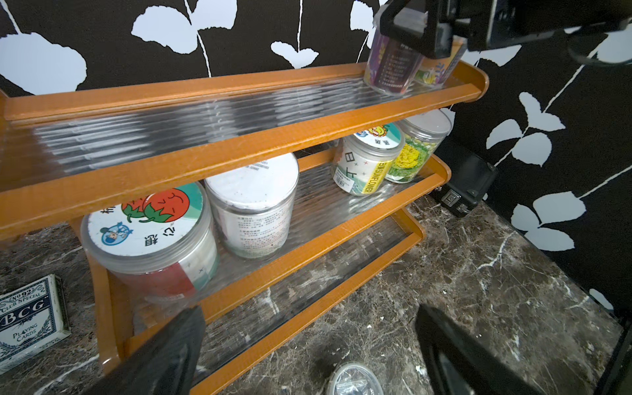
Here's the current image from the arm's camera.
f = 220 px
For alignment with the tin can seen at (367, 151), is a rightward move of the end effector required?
Yes.
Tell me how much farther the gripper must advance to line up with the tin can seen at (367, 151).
21.0 centimetres.
